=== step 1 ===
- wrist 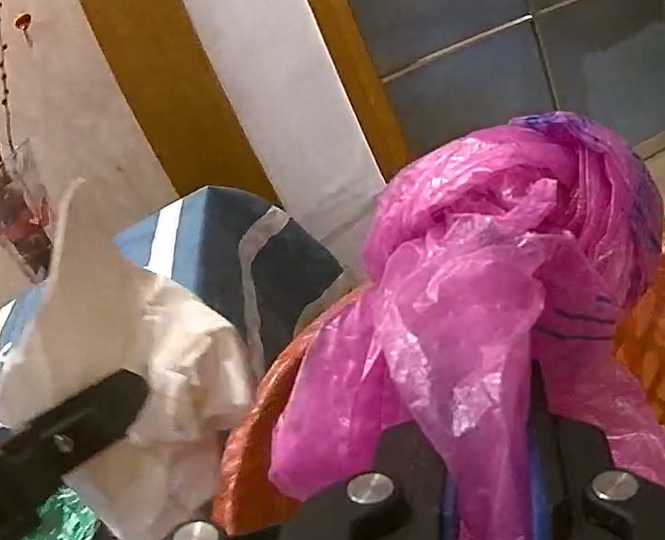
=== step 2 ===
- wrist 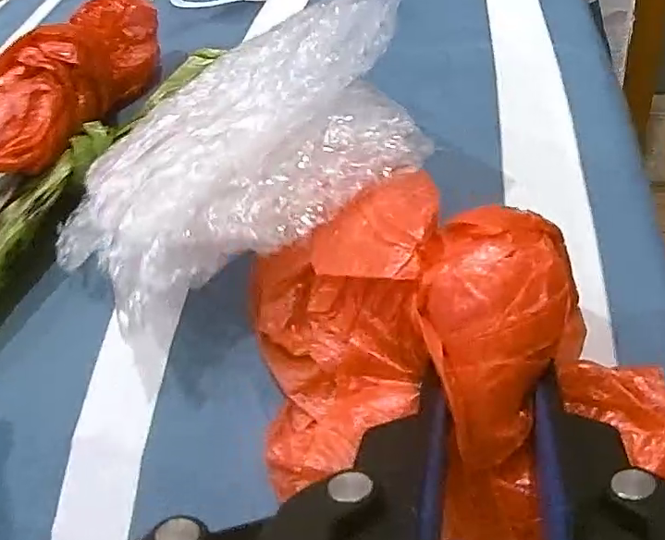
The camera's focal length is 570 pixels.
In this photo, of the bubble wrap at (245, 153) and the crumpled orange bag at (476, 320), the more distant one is the bubble wrap.
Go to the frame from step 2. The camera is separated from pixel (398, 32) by 26.4 centimetres.
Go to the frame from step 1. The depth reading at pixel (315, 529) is 7.3 centimetres.
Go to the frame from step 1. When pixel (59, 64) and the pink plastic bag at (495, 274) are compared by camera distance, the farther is pixel (59, 64).
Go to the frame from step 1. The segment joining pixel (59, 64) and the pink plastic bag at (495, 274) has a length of 100.2 centimetres.
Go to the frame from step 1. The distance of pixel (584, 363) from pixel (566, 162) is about 4.6 centimetres.
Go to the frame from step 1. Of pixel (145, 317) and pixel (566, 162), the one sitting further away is pixel (145, 317).
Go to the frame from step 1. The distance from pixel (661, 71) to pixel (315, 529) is 174.2 centimetres.
